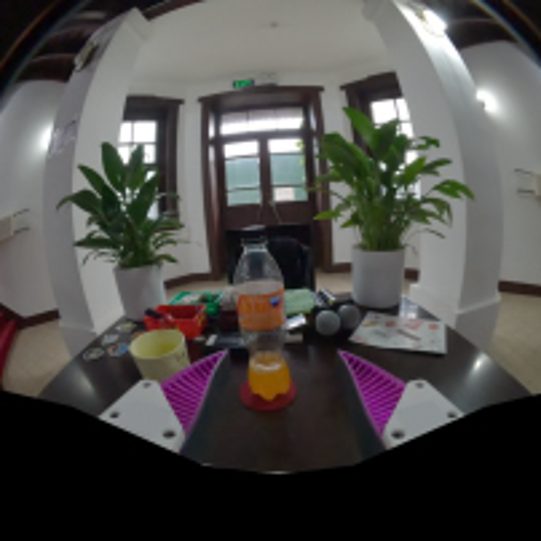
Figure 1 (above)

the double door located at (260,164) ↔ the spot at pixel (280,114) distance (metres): 1.14
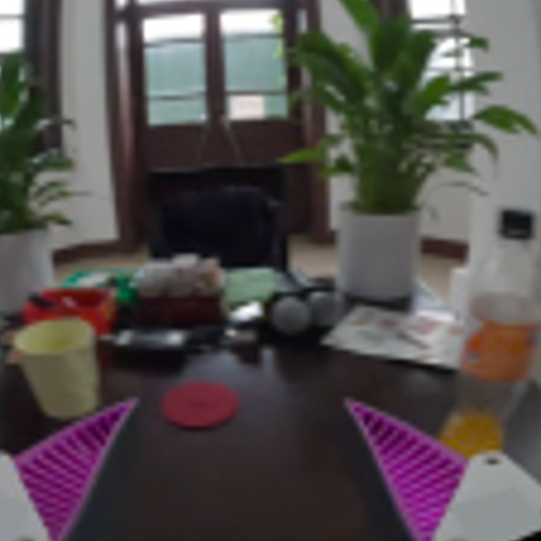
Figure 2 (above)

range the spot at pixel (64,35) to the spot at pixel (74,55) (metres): 0.28
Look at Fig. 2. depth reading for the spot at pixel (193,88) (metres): 4.34
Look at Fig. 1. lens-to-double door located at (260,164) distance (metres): 4.10
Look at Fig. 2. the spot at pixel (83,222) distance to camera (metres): 4.33
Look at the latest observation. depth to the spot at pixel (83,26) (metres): 3.64
